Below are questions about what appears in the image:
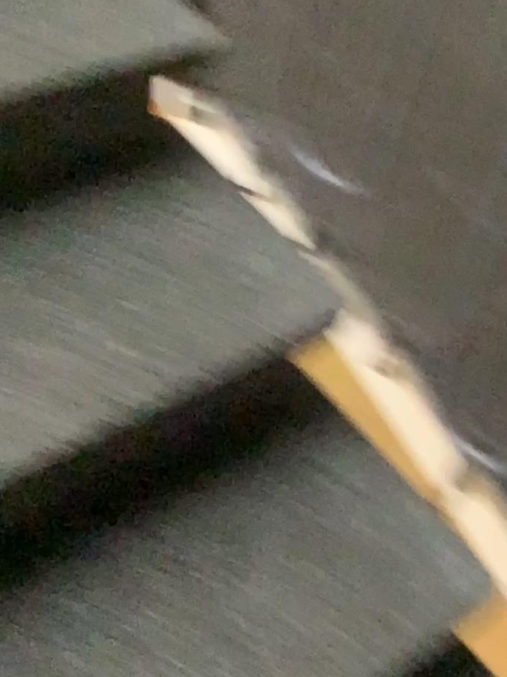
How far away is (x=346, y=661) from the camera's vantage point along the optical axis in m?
1.19

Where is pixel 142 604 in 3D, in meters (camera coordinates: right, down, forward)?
(-0.11, 0.26, 1.17)

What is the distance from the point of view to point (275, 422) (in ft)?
4.24

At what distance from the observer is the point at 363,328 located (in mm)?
2307

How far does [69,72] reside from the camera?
1.24 meters

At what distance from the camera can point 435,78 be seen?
2.86 m

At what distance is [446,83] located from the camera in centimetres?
285

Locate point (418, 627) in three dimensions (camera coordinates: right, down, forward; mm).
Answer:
(174, 302, 1231)

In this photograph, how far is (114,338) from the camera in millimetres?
1182

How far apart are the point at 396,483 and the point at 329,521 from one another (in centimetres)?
13

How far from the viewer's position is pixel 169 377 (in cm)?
120

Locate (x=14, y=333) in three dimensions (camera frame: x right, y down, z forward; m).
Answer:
(-0.23, -0.01, 1.17)

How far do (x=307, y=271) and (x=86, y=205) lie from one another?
256 mm

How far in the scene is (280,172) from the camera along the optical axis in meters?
2.52
